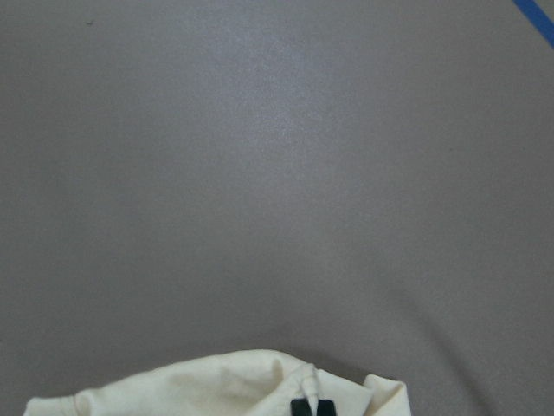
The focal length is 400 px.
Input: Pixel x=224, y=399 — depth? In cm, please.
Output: Pixel x=224, y=399 sits about 18.0 centimetres away.
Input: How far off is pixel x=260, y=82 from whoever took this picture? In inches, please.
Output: It's about 8.6 inches away.
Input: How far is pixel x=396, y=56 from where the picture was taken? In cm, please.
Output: Pixel x=396, y=56 sits about 21.9 centimetres away.
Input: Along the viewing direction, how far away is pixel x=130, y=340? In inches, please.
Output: Around 7.6 inches.
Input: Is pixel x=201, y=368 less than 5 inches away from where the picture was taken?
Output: nope
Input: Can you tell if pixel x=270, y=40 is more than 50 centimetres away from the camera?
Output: nope
